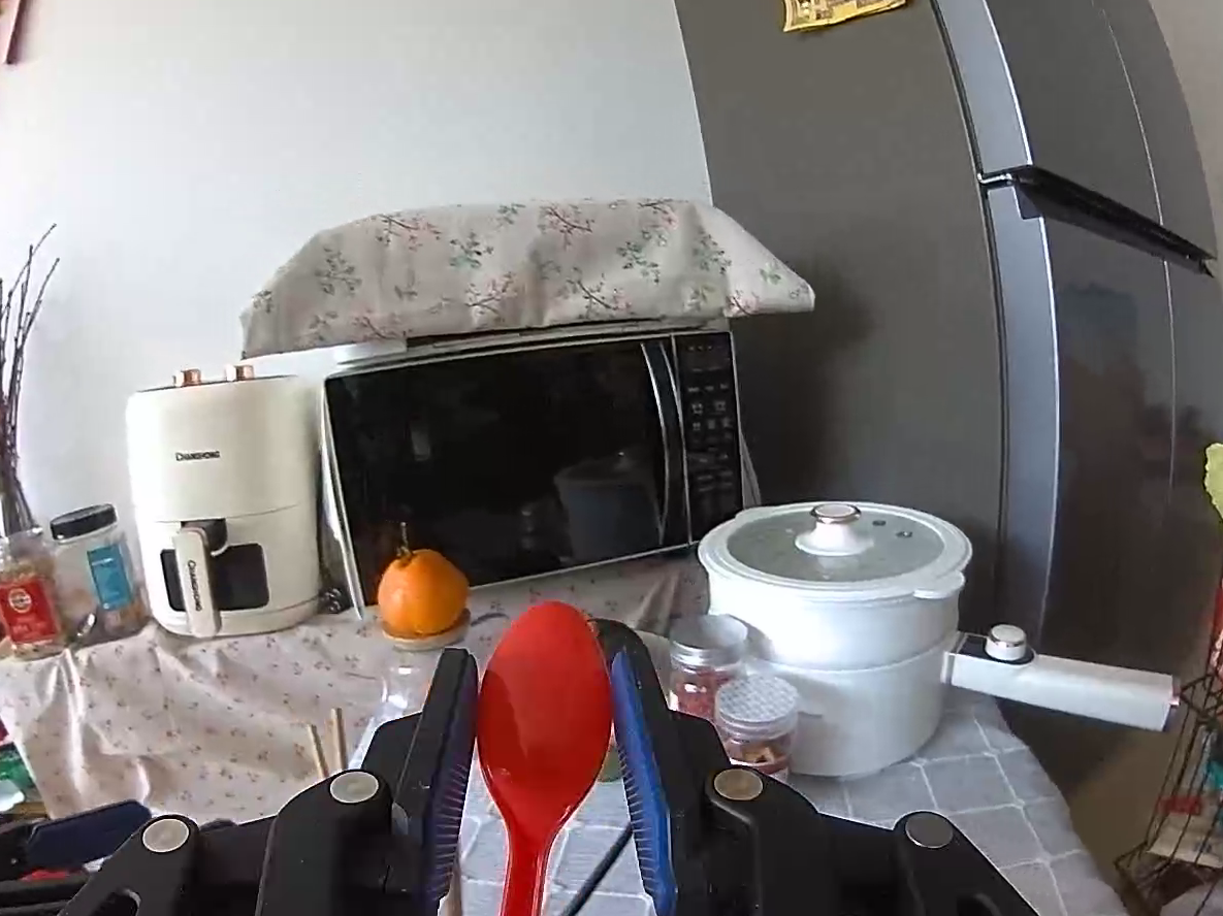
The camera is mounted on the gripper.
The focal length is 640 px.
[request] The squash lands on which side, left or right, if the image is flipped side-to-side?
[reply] right
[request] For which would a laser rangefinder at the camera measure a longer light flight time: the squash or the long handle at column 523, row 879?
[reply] the squash
